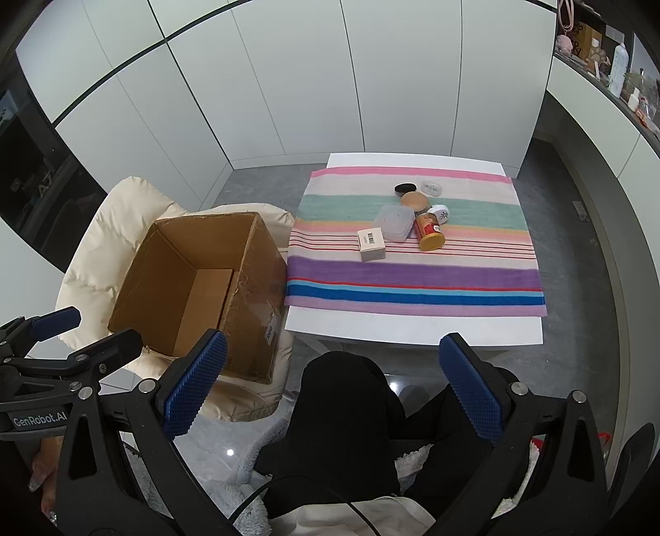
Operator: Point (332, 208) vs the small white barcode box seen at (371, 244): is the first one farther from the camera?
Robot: Yes.
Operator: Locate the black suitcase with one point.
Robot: Can't see any black suitcase.
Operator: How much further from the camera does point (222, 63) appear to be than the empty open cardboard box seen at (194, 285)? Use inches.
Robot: 10.2 in.
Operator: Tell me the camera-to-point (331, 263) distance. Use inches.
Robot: 21.8 in.
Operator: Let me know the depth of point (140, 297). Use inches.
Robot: 18.2 in.
